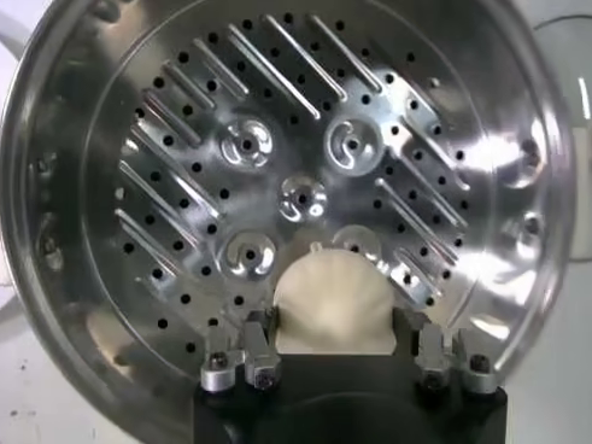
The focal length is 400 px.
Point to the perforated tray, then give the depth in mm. (288, 181), 272 mm
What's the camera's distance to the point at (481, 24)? 227 mm.
